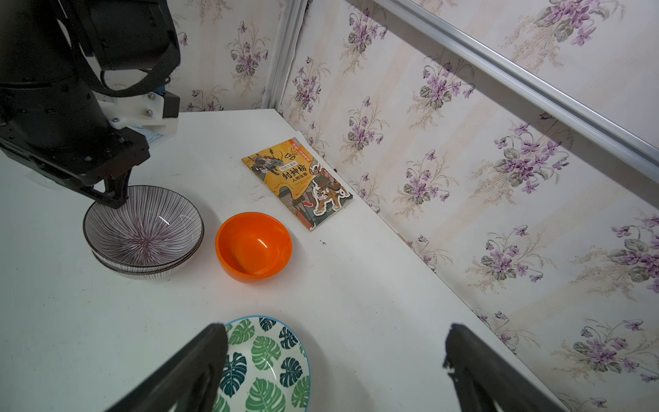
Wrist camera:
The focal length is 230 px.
(1) In the left-right direction, how far is the orange bowl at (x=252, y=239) from the fingers in cm?
Solution: left by 13.8
(2) Quick one: depth of the orange bowl in cm? Just the number.
Solution: 39.4
